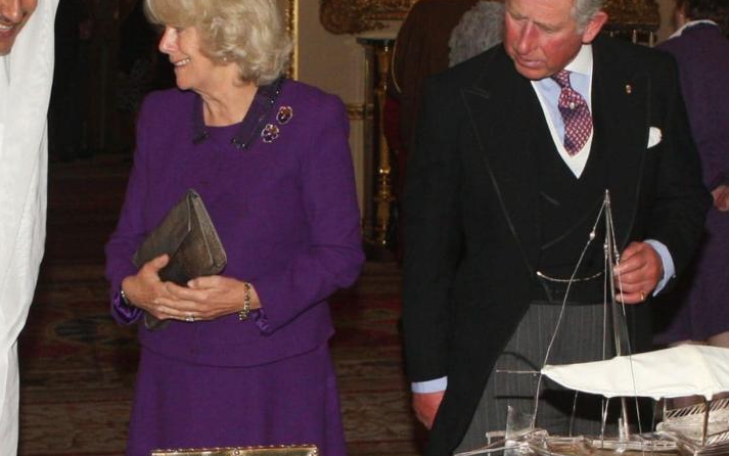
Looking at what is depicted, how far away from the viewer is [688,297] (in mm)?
5771

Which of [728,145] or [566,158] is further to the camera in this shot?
[728,145]

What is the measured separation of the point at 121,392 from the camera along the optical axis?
22.4 ft

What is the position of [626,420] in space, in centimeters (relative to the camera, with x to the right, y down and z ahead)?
(41, 31, 256)

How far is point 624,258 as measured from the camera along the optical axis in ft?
10.1

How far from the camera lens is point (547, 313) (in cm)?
316

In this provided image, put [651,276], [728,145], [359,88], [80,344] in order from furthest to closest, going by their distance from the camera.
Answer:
[359,88] → [80,344] → [728,145] → [651,276]

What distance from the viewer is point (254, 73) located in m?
3.25

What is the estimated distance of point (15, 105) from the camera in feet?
10.9

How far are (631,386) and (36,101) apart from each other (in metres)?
1.52

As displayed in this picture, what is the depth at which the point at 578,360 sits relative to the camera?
3.16 metres

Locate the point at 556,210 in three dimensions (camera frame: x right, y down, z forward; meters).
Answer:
(0.38, -0.04, 3.16)

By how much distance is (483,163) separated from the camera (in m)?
3.17

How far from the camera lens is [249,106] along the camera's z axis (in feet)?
10.9

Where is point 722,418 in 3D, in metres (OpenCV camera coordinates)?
(0.55, 0.30, 2.51)

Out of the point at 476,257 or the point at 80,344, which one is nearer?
the point at 476,257

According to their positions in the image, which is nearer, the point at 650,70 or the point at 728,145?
the point at 650,70

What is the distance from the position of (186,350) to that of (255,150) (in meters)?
0.44

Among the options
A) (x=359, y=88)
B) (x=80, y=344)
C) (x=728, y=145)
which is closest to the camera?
(x=728, y=145)

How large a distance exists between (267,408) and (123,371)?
401cm

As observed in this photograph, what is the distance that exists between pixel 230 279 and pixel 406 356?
1.28ft

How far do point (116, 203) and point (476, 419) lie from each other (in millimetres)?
9727

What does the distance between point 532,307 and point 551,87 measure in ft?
1.47
